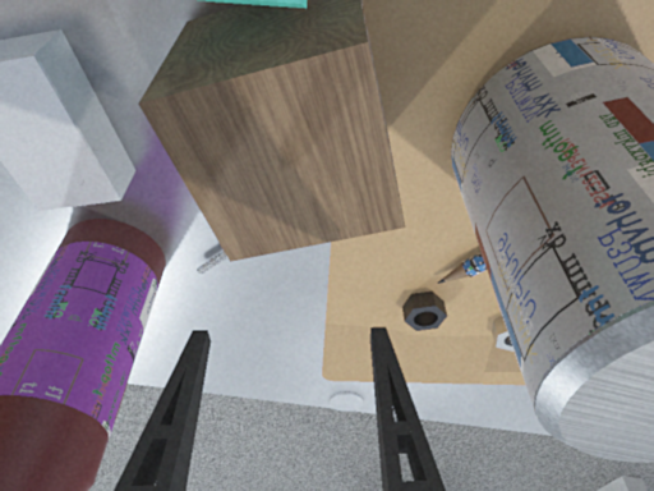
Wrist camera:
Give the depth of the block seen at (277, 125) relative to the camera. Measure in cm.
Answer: 11.7 cm
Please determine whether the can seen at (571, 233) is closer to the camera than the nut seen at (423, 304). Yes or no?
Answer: yes
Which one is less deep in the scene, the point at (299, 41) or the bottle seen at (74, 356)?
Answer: the point at (299, 41)
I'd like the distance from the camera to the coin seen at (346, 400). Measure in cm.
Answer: 32.0 cm
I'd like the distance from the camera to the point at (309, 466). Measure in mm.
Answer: 1920 mm
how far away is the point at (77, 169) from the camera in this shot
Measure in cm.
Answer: 16.9 cm
